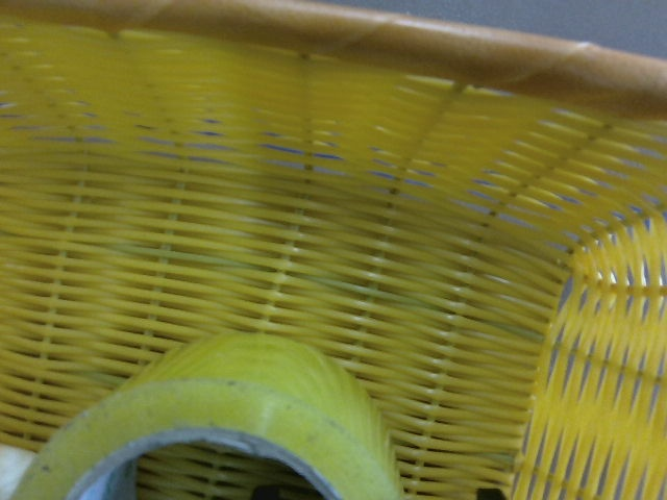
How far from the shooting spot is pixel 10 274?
17.2cm

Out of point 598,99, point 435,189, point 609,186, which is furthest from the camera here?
point 435,189

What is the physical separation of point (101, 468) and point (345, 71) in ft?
0.380

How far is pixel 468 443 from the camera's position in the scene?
0.168 meters

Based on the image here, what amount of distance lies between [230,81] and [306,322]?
0.082 m

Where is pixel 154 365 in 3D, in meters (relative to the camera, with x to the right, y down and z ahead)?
(-0.055, 0.036, 0.148)

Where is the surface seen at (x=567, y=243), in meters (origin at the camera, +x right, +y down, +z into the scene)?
(0.078, -0.002, 0.162)

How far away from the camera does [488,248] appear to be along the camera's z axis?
16.6 centimetres

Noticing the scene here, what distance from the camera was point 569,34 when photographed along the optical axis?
6.84 inches

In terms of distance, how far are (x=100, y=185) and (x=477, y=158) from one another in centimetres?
12.9

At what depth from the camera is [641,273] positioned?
0.146 meters

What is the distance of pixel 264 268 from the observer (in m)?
0.169

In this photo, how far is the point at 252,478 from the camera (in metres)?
0.170

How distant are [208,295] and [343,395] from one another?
0.061m

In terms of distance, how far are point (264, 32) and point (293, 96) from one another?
0.022m

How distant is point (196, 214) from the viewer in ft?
0.555

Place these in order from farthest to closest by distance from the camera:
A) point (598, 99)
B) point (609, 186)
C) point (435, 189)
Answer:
point (435, 189)
point (609, 186)
point (598, 99)

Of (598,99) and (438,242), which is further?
(438,242)

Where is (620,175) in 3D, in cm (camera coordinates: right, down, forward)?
(7.9, -2.0, 13.4)

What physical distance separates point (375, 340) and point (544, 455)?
0.224ft

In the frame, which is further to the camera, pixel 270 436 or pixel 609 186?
pixel 609 186

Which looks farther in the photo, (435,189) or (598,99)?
(435,189)

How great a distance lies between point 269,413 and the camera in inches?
4.64
